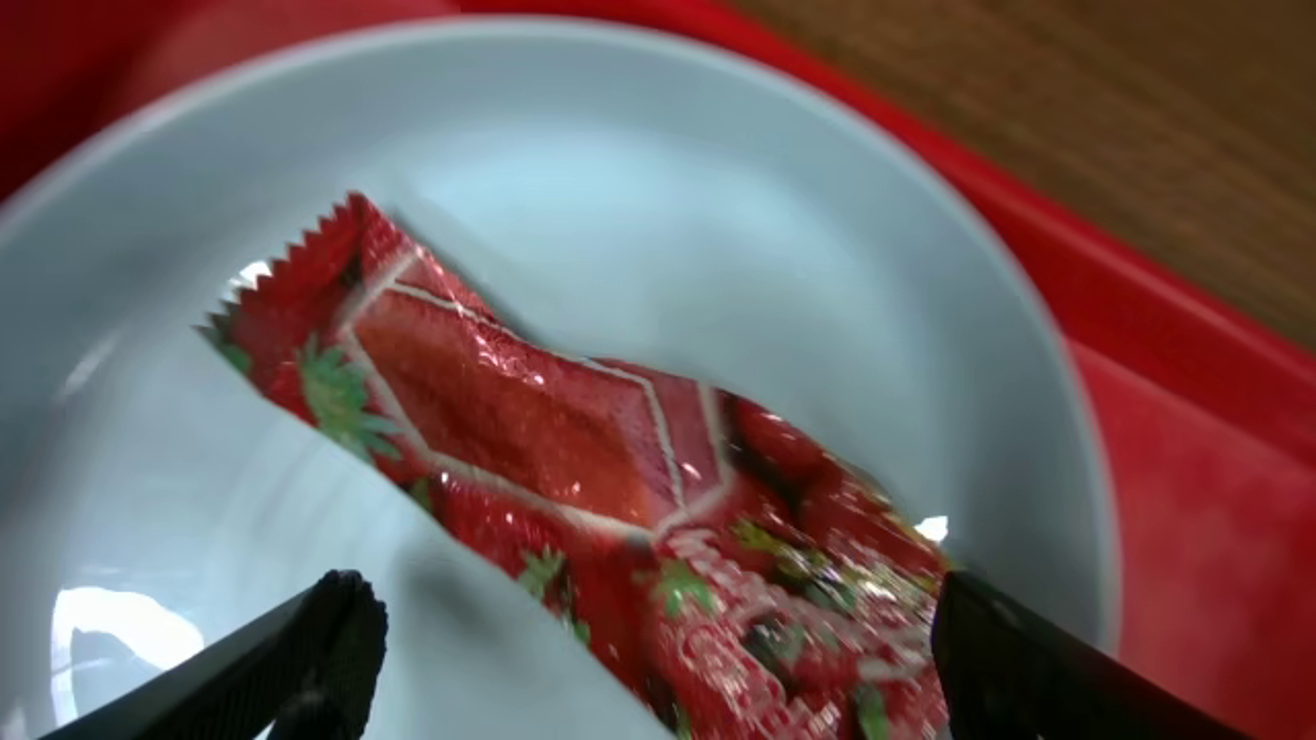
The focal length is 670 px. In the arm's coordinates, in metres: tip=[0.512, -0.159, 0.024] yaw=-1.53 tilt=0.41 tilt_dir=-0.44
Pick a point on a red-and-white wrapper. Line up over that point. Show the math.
Red-and-white wrapper: at (724, 562)
Going straight down, the gripper lands at: (636, 570)
Gap right in the image: about 0.014 m
Gap up in the image: about 0.000 m
Image right, in the arm's axes = (cos(yaw), sin(yaw)) = (cos(-1.53), sin(-1.53)) = (0.041, -0.999)
Image up, in the arm's axes = (-sin(yaw), cos(yaw)) = (0.999, 0.041)
Move = gap right * image right + gap up * image up = 0.014 * (0.041, -0.999) + 0.000 * (0.999, 0.041) = (0.001, -0.014) m
Target = tip + move = (0.512, -0.159) + (0.001, -0.014) = (0.513, -0.173) m
Length of the move = sqrt(0.001^2 + (-0.014)^2) = 0.014 m
Lined up already (within 0.02 m)? 0.014 < 0.02, so yes
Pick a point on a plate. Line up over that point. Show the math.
Plate: at (737, 247)
Going straight down, the gripper lands at: (636, 570)
Gap right in the image: about 0.015 m
Gap up in the image: about 0.052 m
Image right, in the arm's axes = (cos(yaw), sin(yaw)) = (cos(-1.53), sin(-1.53)) = (0.041, -0.999)
Image up, in the arm's axes = (-sin(yaw), cos(yaw)) = (0.999, 0.041)
Move = gap right * image right + gap up * image up = 0.015 * (0.041, -0.999) + 0.052 * (0.999, 0.041) = (0.053, -0.013) m
Target = tip + move = (0.512, -0.159) + (0.053, -0.013) = (0.565, -0.172) m
Length of the move = sqrt(0.053^2 + (-0.013)^2) = 0.055 m
Lined up already (within 0.02 m)? 0.055 >= 0.02, so no
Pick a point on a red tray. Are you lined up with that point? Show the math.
Red tray: at (1199, 383)
Going straight down, the gripper lands at: (636, 570)
Gap right in the image: about 0.114 m
Gap up in the image: about 0.029 m
Image right, in the arm's axes = (cos(yaw), sin(yaw)) = (cos(-1.53), sin(-1.53)) = (0.041, -0.999)
Image up, in the arm's axes = (-sin(yaw), cos(yaw)) = (0.999, 0.041)
Move = gap right * image right + gap up * image up = 0.114 * (0.041, -0.999) + 0.029 * (0.999, 0.041) = (0.034, -0.113) m
Target = tip + move = (0.512, -0.159) + (0.034, -0.113) = (0.546, -0.272) m
Length of the move = sqrt(0.034^2 + (-0.113)^2) = 0.118 m
Lined up (within 0.02 m)? 0.118 >= 0.02, so no
